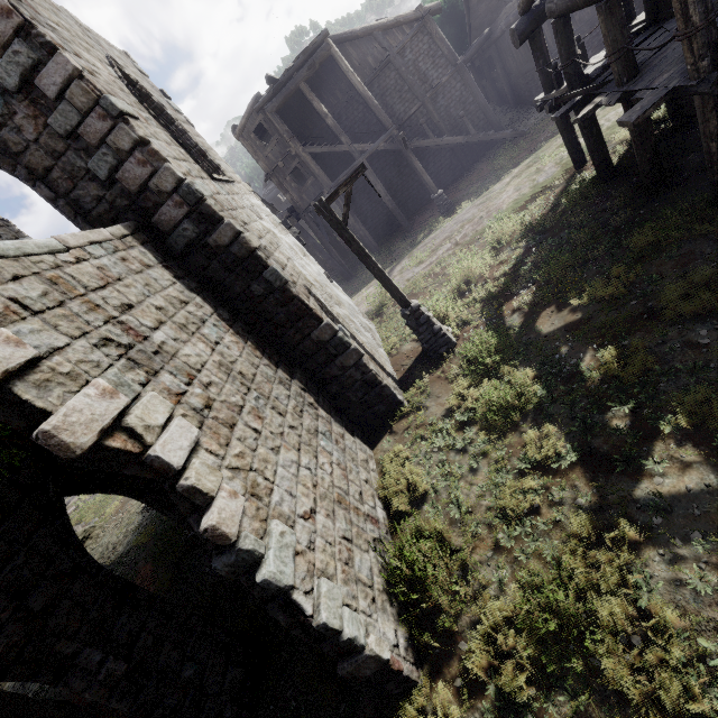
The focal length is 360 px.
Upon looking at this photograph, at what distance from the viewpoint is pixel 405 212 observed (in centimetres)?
2411

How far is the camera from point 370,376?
28.7 ft

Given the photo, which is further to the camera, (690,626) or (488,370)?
(488,370)

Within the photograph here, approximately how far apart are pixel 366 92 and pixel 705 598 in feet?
76.1

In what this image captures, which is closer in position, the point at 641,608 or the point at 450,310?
the point at 641,608

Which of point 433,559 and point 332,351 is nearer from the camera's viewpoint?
point 433,559

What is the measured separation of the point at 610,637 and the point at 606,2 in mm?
10853

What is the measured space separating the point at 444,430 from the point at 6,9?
10315mm

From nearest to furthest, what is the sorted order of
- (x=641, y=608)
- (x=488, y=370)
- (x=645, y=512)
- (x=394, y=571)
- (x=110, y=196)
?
(x=641, y=608) → (x=645, y=512) → (x=394, y=571) → (x=110, y=196) → (x=488, y=370)

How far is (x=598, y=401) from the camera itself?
6180 mm

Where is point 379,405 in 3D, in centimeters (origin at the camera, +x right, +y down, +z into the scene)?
(53, 118, 910)

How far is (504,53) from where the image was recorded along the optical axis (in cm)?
2172

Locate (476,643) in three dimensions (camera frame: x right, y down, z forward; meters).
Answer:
(1.58, 3.84, 4.85)

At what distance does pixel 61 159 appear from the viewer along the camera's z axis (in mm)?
6395

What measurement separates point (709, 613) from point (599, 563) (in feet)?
3.30

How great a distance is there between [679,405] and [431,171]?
21831mm

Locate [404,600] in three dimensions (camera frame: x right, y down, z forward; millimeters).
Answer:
(711, 3783, 5617)

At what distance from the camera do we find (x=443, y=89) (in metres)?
21.1

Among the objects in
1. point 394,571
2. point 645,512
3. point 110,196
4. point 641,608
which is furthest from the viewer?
point 110,196

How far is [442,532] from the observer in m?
5.98

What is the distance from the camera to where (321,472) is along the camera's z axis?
6.18 metres

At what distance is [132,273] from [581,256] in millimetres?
9997

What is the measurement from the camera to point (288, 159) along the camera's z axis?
2094cm
